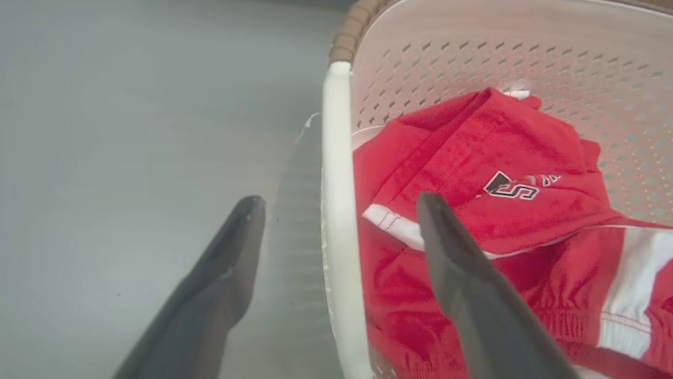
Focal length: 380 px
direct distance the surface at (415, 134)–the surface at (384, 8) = 122 mm
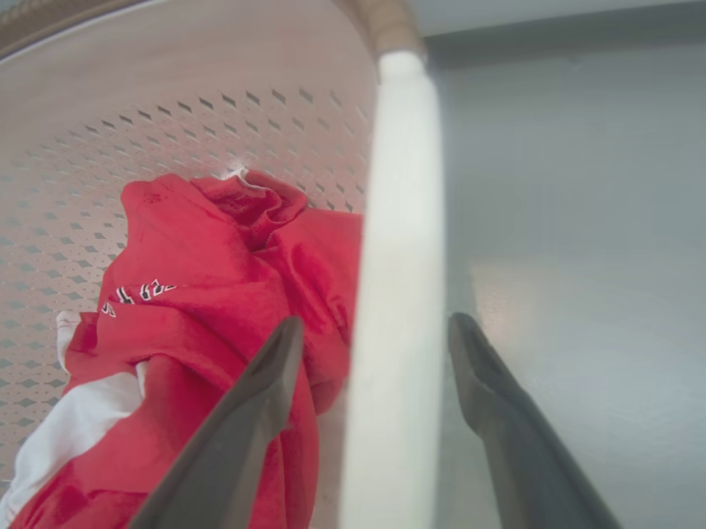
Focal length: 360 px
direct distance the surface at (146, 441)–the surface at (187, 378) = 28 mm
